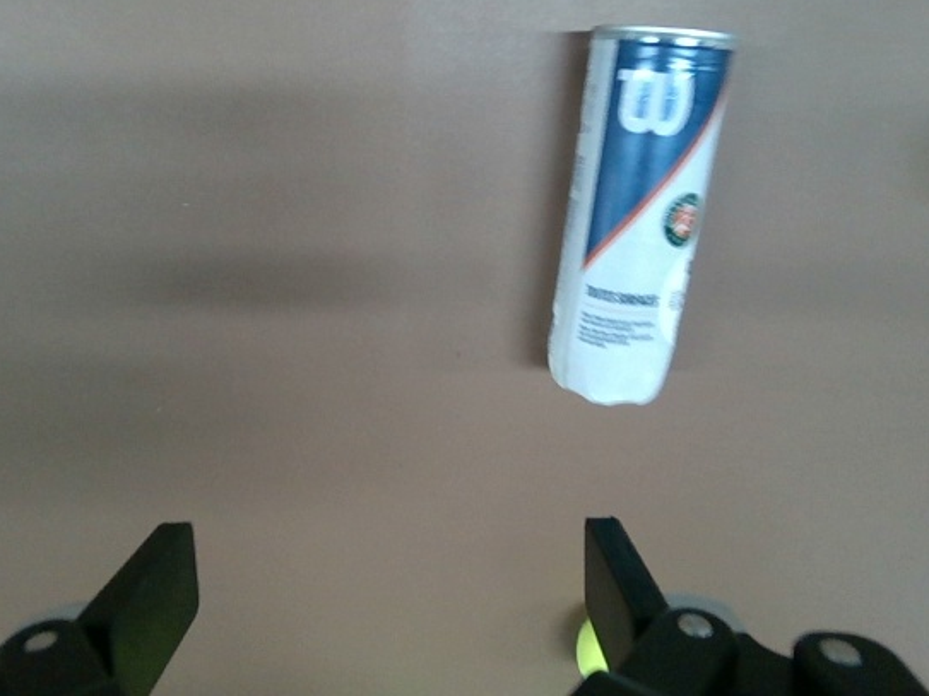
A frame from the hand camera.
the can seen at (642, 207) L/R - right
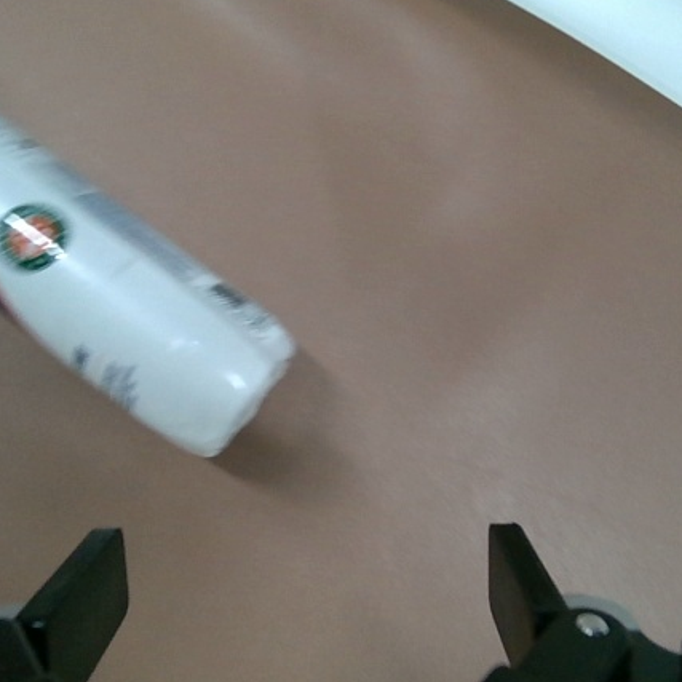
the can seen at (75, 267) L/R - left
